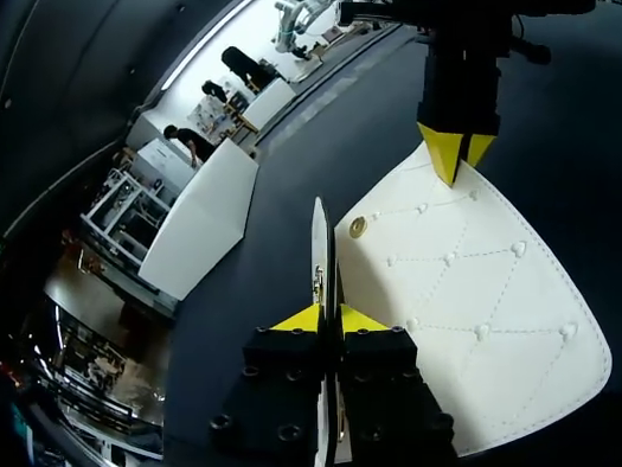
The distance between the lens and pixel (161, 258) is 528 mm.
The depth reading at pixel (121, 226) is 3050 mm.
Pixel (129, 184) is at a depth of 3758 mm.
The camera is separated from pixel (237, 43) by 4045 mm.
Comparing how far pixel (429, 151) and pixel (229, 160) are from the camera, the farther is pixel (229, 160).
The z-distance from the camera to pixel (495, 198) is 112 mm.
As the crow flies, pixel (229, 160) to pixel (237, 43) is 5277 mm.
